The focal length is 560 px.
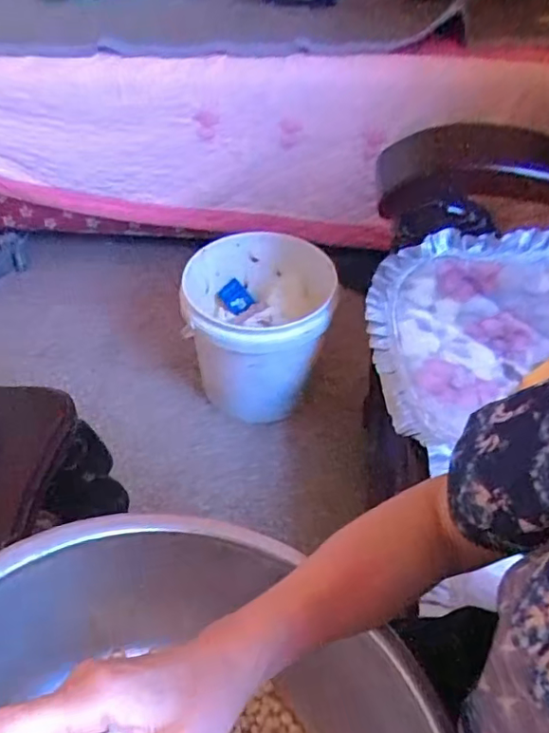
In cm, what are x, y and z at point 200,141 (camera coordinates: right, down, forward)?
(-17.8, -51.2, 138.3)

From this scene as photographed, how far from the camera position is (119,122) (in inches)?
53.17

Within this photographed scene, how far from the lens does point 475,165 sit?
861mm

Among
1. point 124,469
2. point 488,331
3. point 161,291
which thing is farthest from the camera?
point 161,291

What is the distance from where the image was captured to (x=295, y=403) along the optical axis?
1284mm

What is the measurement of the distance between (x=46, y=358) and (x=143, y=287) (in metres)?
0.321

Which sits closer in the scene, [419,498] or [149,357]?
[419,498]

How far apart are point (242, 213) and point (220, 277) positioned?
0.345m

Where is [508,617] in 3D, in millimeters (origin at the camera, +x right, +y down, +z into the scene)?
(115, 124, 268)

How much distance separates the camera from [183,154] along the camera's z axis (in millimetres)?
1399

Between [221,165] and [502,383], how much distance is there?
34.93 inches

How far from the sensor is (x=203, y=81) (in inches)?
51.79

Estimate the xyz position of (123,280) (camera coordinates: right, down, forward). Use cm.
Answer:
(-40.8, -22.2, 151.7)

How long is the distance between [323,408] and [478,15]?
0.921 metres

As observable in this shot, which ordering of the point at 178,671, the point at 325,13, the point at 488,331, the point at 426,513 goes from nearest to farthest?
1. the point at 178,671
2. the point at 426,513
3. the point at 488,331
4. the point at 325,13

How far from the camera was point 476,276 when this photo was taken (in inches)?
35.52

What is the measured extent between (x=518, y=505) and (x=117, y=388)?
1073 millimetres

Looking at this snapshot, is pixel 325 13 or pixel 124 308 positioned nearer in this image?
pixel 124 308

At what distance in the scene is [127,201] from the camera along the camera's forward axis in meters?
1.497

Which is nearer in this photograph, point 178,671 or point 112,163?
point 178,671

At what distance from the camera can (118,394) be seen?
4.153ft

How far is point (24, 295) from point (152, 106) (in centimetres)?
59.1

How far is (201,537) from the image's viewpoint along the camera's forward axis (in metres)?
0.411
